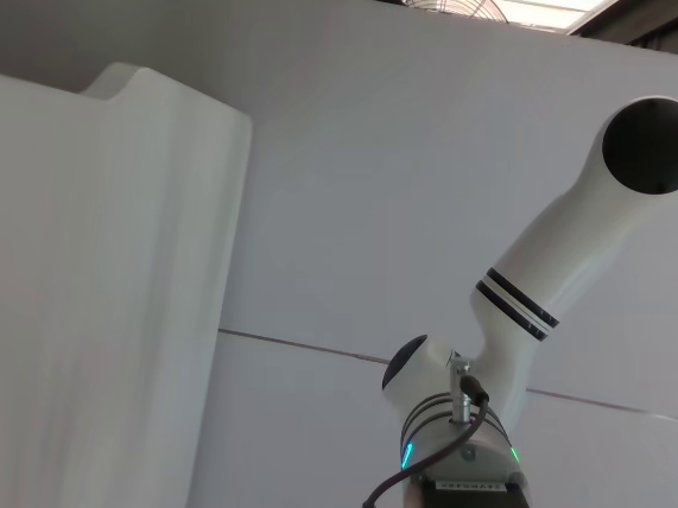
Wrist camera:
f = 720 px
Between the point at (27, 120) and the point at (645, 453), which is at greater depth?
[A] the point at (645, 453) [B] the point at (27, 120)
A

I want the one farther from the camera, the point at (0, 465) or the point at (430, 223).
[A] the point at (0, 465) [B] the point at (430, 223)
B

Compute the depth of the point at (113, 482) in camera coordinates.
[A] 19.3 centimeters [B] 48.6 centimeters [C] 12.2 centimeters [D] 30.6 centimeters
B

